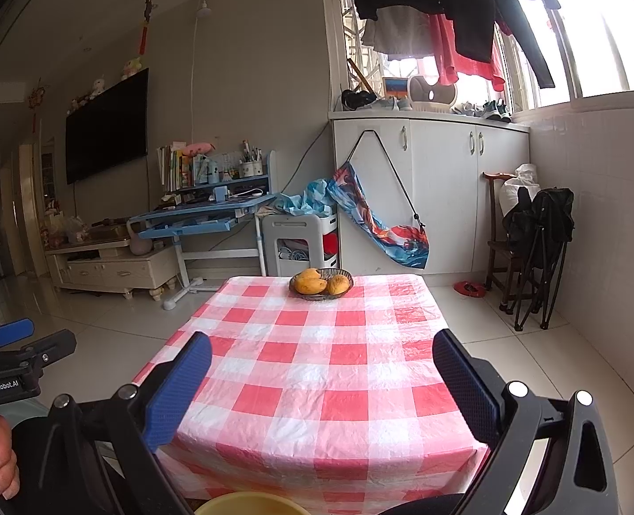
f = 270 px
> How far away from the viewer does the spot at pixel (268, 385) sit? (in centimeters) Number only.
34
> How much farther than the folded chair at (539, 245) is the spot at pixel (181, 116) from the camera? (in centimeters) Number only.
67
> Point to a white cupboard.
(433, 192)
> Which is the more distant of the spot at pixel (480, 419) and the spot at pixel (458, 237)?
spot at pixel (458, 237)
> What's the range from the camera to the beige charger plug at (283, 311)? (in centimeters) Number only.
Not in this picture
